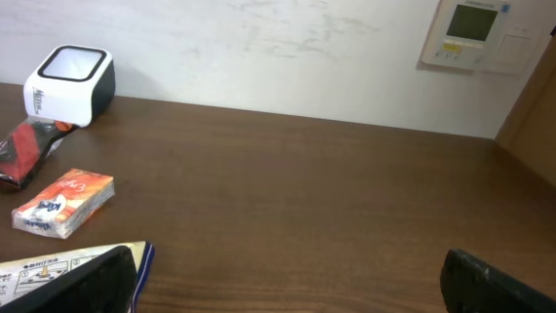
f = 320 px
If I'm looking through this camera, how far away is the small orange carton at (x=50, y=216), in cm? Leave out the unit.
28.1

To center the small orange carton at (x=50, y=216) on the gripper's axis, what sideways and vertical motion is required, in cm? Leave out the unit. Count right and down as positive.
[-21.4, 10.2]

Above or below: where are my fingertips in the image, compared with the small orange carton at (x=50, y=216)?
below

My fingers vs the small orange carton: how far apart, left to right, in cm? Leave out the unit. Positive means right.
-21.4

